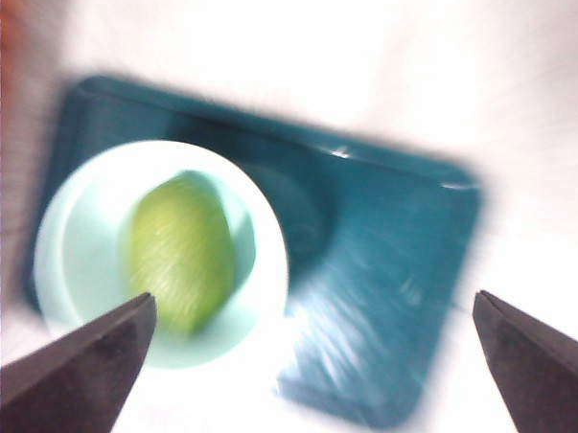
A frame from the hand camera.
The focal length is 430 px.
the bowl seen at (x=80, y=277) side-to-side offset from the fingertips = left by 0.115 metres
lateral correction for the smooth dull-green avocado = left
